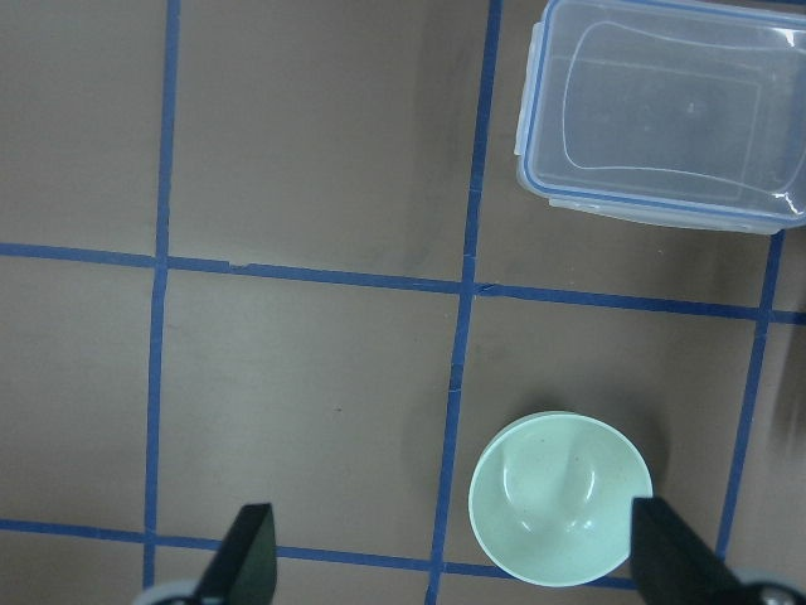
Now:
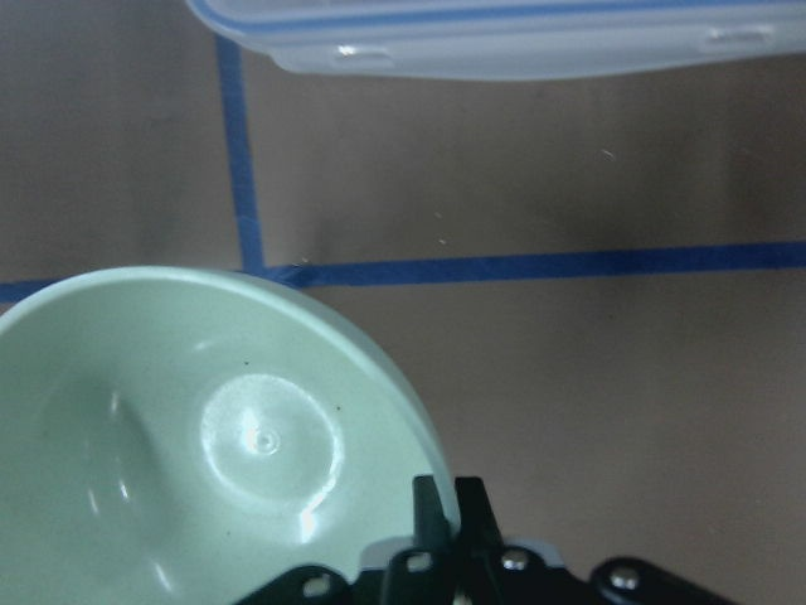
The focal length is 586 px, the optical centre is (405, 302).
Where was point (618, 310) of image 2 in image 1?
[653, 329]
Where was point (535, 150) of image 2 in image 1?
[626, 244]
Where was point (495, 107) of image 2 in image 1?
[610, 220]
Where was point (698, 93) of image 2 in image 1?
[706, 230]
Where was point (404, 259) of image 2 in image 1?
[551, 289]
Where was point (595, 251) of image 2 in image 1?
[646, 298]
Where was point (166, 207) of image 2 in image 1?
[425, 243]
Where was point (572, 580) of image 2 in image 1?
on the gripper
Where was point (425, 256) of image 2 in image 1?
[561, 289]
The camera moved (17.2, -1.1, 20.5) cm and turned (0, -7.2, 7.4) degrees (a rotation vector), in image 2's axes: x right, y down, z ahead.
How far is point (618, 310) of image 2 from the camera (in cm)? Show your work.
Same point in image 1: (653, 329)
Lens distortion: small
Without the rotation = (653, 329) rotated by (0, 7.2, -7.4) degrees = (747, 292)
Parallax in x = 747 - 618 = 129 px
Pixels from centre = 747 - 405 = 342 px
Depth = (focal length * move right - pixels from centre * move ahead) / parallax = (586 * 17.2 - 342 * 20.5) / 129 = (10079.2 - 7011) / 129 = 3068.2 / 129 = 23.8 cm
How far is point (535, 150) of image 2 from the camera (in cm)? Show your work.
Same point in image 1: (626, 244)
Lens distortion: small
Without the rotation = (626, 244) rotated by (0, 7.2, -7.4) degrees = (704, 206)
Parallax in x = 704 - 535 = 169 px
Pixels from centre = 704 - 405 = 299 px
Depth = (focal length * move right - pixels from centre * move ahead) / parallax = (586 * 17.2 - 299 * 20.5) / 169 = (10079.2 - 6129.5) / 169 = 3949.7 / 169 = 23.4 cm
